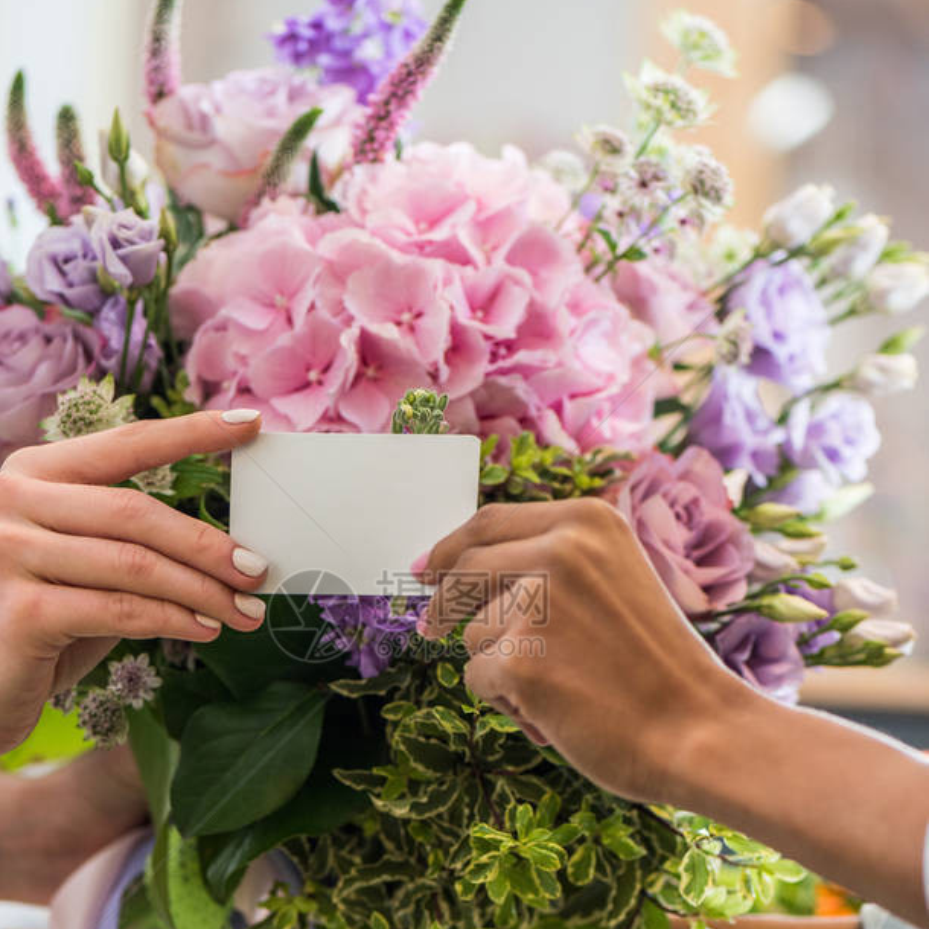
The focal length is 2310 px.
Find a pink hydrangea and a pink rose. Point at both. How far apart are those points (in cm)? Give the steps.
Pink hydrangea: at (419, 308), depth ≈ 79.7 cm
Pink rose: at (244, 133), depth ≈ 86.1 cm
Difference across the image ≈ 9.8 cm
Depth difference = 86.1 - 79.7 = 6.4 cm
Distance = sqrt(difference across the image^2 + depth difference^2) = sqrt(9.8^2 + 6.4^2) = 11.7 cm
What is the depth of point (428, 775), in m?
0.80
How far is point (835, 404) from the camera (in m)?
0.90
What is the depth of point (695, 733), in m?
0.72
